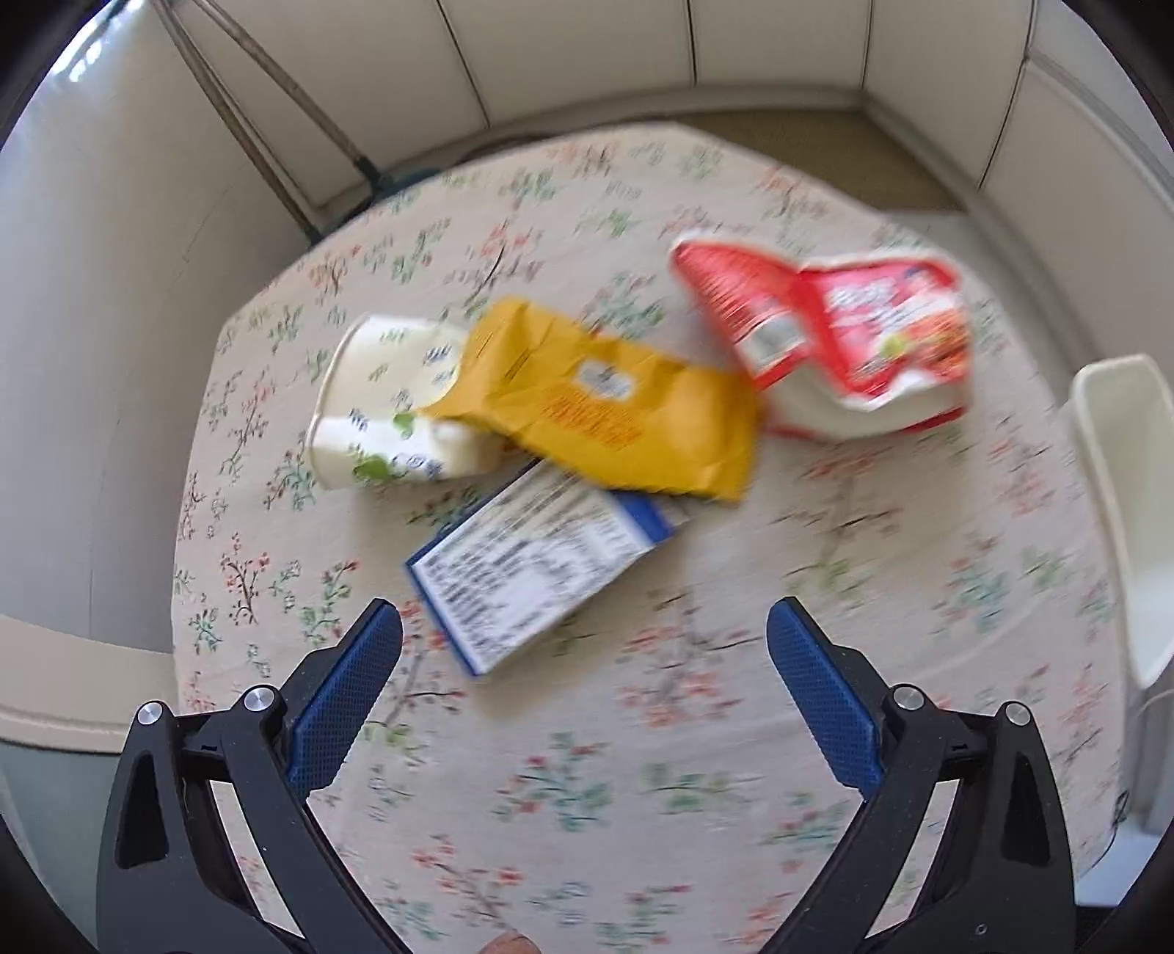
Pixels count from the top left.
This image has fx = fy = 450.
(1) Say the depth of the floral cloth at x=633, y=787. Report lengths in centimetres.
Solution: 15.0
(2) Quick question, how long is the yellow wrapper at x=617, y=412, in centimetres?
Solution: 12.8
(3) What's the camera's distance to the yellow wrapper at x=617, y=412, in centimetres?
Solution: 18.5
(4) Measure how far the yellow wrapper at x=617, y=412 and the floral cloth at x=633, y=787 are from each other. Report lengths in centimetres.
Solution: 15.4
